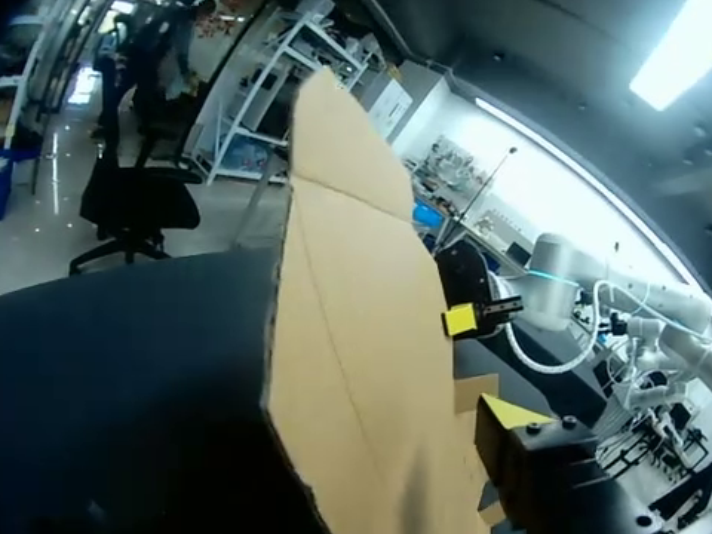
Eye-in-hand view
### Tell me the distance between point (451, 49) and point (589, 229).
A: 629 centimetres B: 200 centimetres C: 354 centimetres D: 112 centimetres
C

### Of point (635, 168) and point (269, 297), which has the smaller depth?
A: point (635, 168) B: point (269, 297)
B

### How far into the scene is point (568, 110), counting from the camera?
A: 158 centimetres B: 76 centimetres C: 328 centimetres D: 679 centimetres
C

